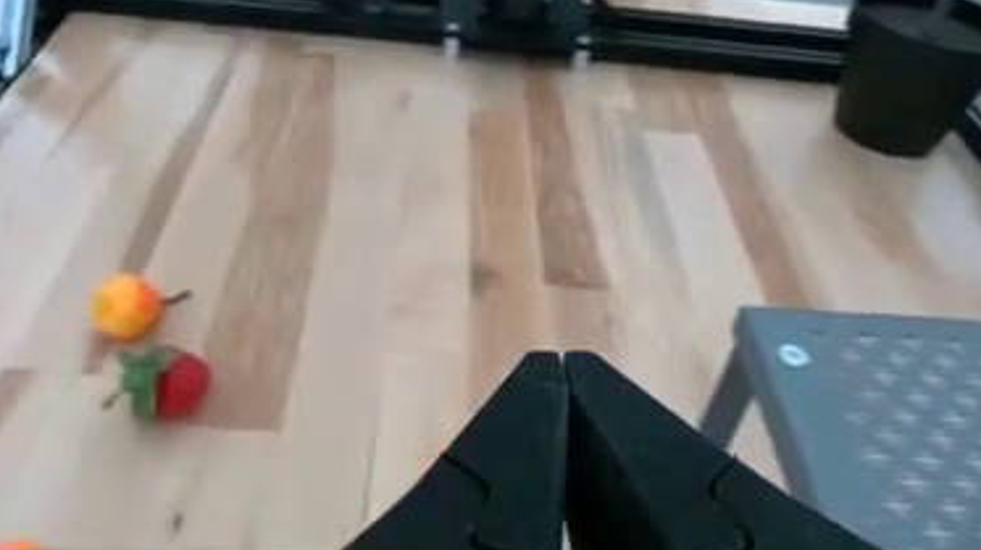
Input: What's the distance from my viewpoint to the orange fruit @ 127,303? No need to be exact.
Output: 41 cm.
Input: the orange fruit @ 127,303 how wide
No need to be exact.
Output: 3 cm.
